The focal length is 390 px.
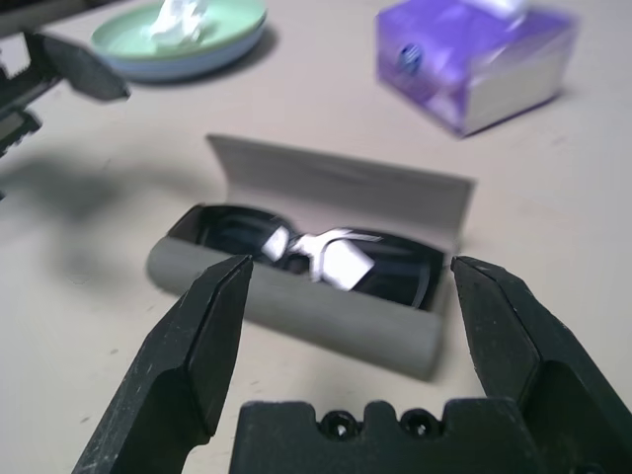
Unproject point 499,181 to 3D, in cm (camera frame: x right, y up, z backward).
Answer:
(12.2, 3.5, -25.3)

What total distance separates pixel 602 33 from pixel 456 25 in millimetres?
222

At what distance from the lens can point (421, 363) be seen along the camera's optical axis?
16.4 cm

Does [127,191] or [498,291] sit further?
[127,191]

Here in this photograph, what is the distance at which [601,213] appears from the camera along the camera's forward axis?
0.744 feet

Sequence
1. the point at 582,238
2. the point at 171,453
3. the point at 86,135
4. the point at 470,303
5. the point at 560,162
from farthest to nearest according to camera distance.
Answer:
the point at 86,135
the point at 560,162
the point at 582,238
the point at 470,303
the point at 171,453

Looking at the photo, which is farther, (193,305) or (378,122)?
(378,122)

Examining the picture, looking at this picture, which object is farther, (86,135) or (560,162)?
(86,135)

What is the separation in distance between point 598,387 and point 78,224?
0.906 ft

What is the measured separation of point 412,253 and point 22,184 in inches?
11.25

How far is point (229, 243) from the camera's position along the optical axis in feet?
0.678

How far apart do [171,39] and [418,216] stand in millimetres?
333

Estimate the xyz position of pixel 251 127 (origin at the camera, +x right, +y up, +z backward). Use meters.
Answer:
(-0.049, 0.088, -0.317)

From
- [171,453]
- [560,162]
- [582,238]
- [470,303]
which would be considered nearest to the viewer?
[171,453]

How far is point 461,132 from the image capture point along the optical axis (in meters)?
0.285

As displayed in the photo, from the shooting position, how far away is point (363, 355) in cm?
17.5

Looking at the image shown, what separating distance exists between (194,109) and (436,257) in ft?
0.859

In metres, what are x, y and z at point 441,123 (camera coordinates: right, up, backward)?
(0.099, 0.085, -0.295)

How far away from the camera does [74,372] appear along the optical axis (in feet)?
0.596

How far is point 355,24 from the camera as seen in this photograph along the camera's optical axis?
1.487 feet

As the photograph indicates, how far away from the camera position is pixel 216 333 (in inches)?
3.67

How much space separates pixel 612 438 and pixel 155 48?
18.50 inches

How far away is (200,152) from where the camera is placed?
0.299m
